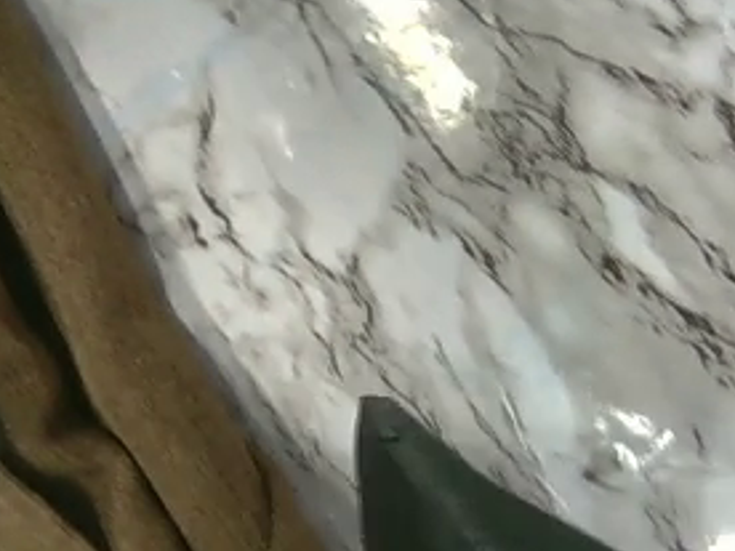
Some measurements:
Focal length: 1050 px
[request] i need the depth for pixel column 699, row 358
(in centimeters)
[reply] Looks like 16.8 cm.
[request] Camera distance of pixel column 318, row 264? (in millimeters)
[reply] Estimated at 191 mm.
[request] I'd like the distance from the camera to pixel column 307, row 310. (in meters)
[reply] Estimated at 0.194 m.
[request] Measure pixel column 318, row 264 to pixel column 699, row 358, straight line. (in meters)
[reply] Just about 0.065 m.
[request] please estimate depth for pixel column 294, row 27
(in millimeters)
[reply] Roughly 181 mm.
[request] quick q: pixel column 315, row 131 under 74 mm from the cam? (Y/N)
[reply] N.
